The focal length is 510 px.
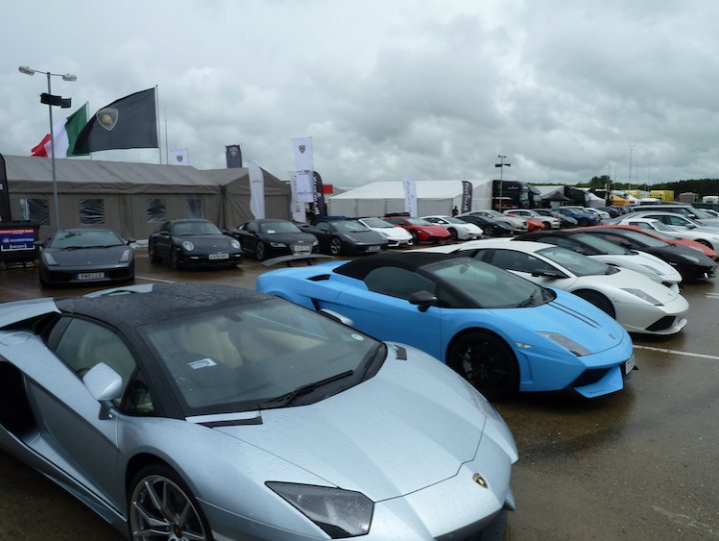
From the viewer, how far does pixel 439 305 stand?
4.45 meters

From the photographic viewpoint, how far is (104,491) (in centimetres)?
233

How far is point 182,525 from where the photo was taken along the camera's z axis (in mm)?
1970

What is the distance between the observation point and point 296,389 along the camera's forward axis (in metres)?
2.35

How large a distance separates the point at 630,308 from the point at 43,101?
53.1ft

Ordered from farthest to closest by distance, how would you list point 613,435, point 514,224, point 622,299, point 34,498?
point 514,224, point 622,299, point 613,435, point 34,498

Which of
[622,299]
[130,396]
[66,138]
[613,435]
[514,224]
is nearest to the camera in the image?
[130,396]

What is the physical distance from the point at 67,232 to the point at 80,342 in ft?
30.9

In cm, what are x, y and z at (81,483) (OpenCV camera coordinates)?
(-134, 103, 245)

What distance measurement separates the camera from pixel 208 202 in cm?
2262

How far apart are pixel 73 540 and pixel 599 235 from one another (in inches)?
424

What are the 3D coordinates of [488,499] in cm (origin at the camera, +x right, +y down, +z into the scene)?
(50, 88, 196)

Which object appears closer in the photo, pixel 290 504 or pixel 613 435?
pixel 290 504

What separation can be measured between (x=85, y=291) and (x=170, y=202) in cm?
1253

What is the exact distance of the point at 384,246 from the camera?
1761cm

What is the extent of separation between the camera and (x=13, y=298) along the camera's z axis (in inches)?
356

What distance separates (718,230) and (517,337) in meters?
15.3

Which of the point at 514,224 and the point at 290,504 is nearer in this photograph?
the point at 290,504

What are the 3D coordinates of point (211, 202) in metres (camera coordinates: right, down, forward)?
(-6.63, -3.04, 22.72)

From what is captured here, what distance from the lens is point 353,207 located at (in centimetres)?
4041

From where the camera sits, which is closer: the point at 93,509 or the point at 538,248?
the point at 93,509

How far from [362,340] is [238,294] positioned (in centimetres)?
81

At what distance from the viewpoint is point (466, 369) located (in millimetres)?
4273
